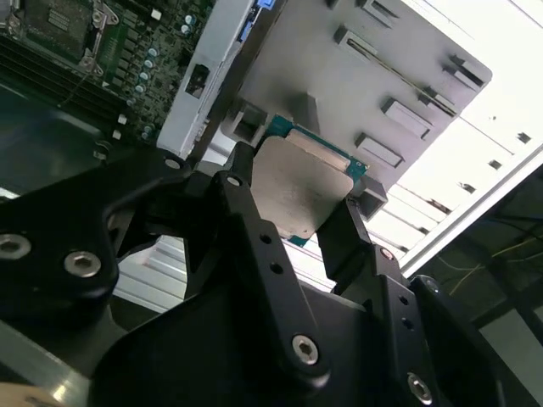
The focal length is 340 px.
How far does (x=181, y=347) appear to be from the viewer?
6.0 cm

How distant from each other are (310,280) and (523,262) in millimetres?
1494

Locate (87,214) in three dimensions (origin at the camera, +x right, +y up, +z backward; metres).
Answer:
(-0.039, -0.003, -0.072)

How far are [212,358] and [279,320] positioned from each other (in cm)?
1.4

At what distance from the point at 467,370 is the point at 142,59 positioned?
14.25 inches

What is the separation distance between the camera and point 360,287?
0.357 feet

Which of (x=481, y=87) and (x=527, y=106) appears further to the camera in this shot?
(x=527, y=106)

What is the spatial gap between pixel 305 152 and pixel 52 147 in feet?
0.980

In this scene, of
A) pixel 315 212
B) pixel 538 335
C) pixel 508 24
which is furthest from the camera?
pixel 538 335

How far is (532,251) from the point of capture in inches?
58.38

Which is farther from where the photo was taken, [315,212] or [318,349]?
[315,212]

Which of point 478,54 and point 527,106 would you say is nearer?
point 478,54

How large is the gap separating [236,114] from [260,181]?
224 millimetres

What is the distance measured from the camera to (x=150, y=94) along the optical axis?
0.358 meters

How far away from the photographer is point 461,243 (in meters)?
1.469

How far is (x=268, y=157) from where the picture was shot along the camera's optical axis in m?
0.134

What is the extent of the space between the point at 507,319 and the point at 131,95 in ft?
6.624

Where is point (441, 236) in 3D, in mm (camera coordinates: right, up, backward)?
(239, -48, -466)

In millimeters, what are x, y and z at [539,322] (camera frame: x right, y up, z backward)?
(984, -443, -1216)

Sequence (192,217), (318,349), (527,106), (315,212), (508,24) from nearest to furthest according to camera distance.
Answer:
(318,349)
(192,217)
(315,212)
(508,24)
(527,106)

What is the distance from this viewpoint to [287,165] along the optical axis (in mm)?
136

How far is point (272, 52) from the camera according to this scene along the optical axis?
1.119ft

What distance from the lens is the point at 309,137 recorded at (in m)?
0.134
